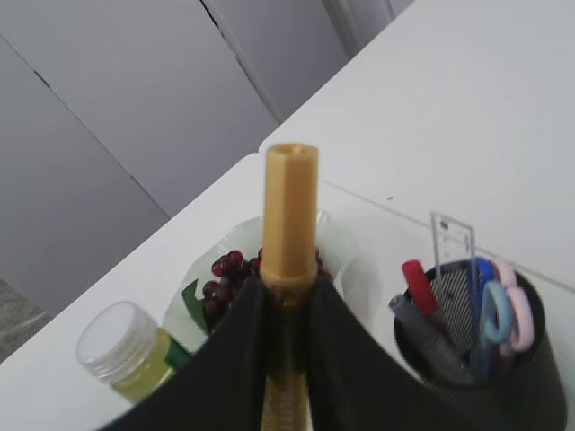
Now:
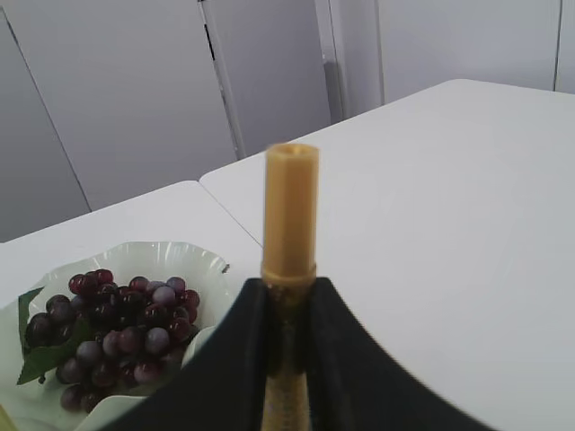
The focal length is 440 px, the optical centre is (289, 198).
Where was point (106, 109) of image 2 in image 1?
[142, 114]
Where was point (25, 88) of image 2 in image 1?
[68, 120]
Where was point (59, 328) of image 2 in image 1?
[224, 304]
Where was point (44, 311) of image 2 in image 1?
[203, 296]
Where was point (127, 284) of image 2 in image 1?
[255, 256]
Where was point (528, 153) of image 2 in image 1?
[560, 19]
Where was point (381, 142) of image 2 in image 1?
[412, 56]
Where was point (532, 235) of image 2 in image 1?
out of view
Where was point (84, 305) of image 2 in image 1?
[230, 283]
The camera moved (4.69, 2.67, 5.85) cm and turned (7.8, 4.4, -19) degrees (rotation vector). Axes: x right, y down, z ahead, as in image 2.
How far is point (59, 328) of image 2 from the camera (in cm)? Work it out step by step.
Same point in image 1: (224, 304)
Lens distortion: small
With the camera's turn undone = (224, 304) rotated by (-7.8, -4.4, 19) degrees = (143, 336)
Parallax in x = 143 − 59 = 84 px
Pixels from centre = 143 − 289 = -146 px
Depth = (focal length × move right − pixels from centre × move ahead) / parallax = (440 × 4.69 − (-146) × 5.85) / 84 = (2063.6 − (-854.1)) / 84 = 2917.7 / 84 = 34.7 cm
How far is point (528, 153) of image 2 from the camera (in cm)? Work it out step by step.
Same point in image 1: (560, 19)
Lens distortion: small
With the camera's turn undone = (560, 19) rotated by (-7.8, -4.4, 19) degrees = (539, 175)
Parallax in y = 175 − 153 = 22 px
Pixels from centre = 175 − 198 = -23 px
Depth = (focal length × move down − pixels from centre × move ahead) / parallax = (440 × 2.67 − (-23) × 5.85) / 22 = (1174.8 − (-134.55)) / 22 = 1309.35 / 22 = 59.5 cm
